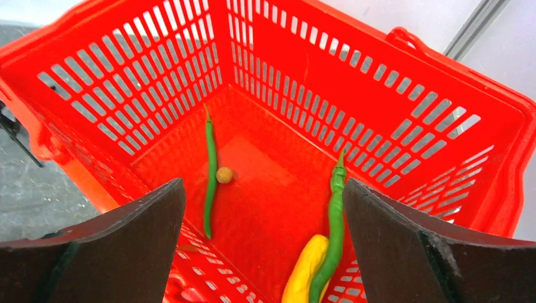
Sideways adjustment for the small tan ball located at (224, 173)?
My estimate is 2.6 in to the left.
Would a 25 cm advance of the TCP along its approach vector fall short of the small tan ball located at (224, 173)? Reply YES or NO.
NO
